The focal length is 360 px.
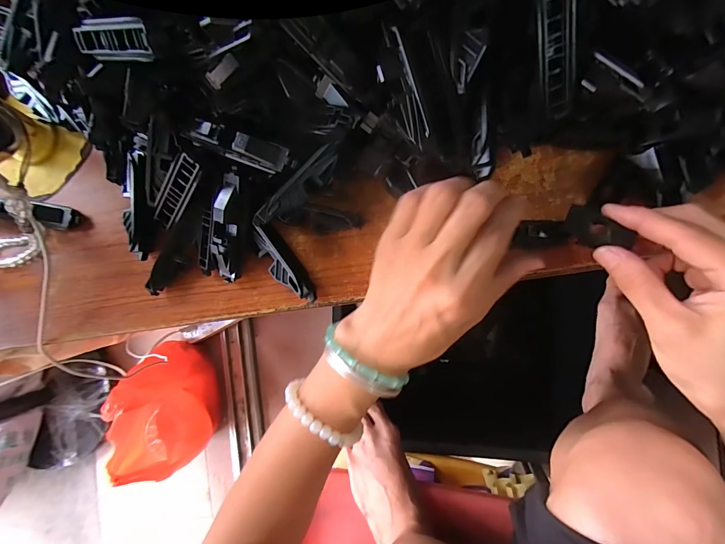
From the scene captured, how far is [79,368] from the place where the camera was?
0.864 metres

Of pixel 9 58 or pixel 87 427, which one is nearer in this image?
pixel 9 58

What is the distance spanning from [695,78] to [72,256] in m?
0.449

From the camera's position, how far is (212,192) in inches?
9.83

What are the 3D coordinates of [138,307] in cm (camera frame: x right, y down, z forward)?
(-17.7, 2.8, 28.6)

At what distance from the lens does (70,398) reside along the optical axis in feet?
2.947

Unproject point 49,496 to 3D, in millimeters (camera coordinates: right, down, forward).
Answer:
(-844, 603, 982)

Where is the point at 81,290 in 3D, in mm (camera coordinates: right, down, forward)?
(-231, 15, 297)

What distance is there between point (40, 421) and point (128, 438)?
33.7 cm

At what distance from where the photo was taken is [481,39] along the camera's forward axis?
19.2cm

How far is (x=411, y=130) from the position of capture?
0.633 ft

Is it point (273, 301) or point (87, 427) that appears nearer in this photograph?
point (273, 301)

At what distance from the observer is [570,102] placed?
8.13 inches

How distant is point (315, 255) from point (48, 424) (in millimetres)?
1056

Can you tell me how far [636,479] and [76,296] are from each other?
0.399 m

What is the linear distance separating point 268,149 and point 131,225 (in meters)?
0.135

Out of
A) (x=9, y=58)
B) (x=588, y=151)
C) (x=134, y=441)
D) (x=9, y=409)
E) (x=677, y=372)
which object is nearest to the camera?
(x=677, y=372)

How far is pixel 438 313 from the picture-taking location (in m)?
0.192

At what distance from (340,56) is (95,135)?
175mm

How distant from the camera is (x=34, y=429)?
88.3 cm

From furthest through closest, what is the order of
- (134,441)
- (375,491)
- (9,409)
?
1. (9,409)
2. (134,441)
3. (375,491)

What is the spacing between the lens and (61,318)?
0.294 m

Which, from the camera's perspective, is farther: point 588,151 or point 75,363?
point 75,363
